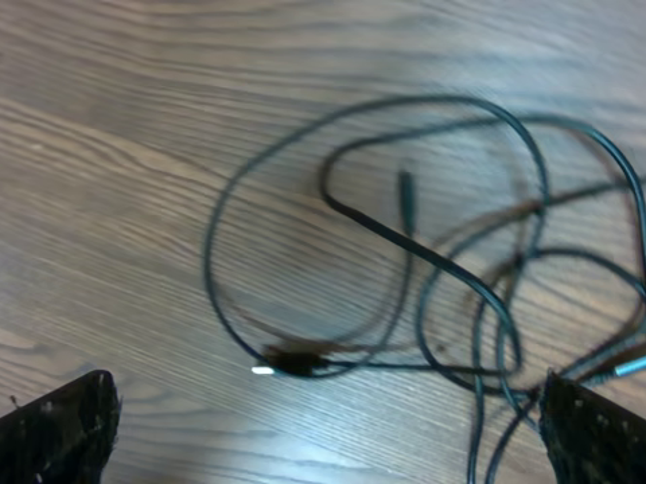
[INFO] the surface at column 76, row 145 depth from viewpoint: 28.5 centimetres
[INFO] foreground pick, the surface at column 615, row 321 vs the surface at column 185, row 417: the surface at column 615, row 321
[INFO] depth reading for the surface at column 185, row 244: 28.6 centimetres
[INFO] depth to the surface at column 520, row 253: 25.4 centimetres
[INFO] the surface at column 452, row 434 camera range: 28.3 centimetres
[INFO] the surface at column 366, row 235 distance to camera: 26.6 centimetres
